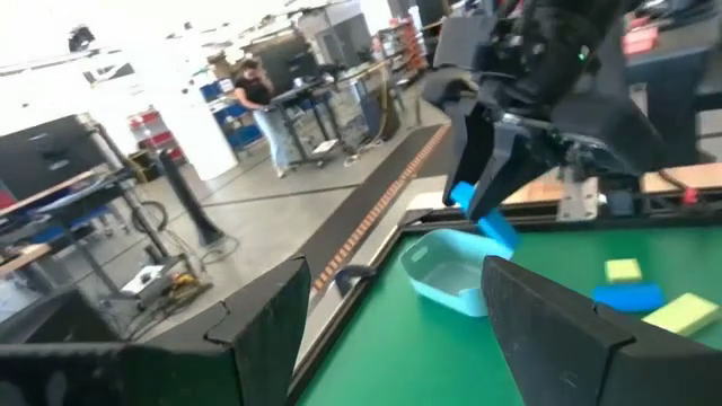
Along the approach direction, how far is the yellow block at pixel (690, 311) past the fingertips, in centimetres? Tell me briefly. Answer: Around 22.2 cm to go.
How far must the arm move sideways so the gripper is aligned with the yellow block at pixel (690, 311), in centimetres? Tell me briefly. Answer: Something like 33.0 cm right.
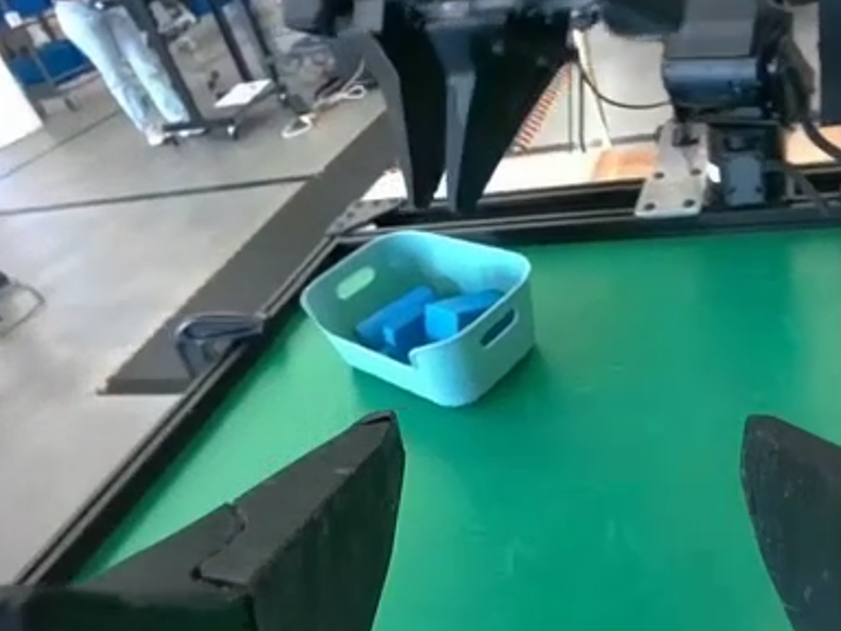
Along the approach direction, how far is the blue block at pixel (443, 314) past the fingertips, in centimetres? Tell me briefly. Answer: Around 35.6 cm to go.
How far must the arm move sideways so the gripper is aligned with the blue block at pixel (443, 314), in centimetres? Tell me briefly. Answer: Something like 5.6 cm left.
